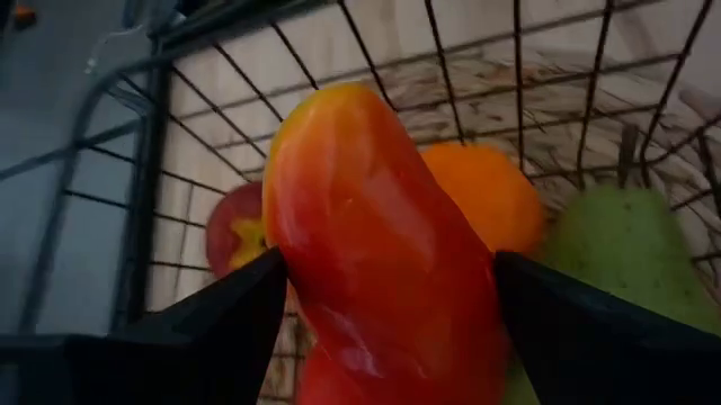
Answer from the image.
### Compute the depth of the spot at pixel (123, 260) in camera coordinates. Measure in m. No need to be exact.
0.30 m

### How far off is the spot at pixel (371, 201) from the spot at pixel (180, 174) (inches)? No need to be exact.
11 in

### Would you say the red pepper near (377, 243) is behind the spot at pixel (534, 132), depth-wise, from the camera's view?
no

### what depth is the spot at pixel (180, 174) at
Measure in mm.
329 mm

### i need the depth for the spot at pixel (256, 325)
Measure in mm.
82 mm

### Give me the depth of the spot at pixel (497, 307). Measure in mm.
102 mm

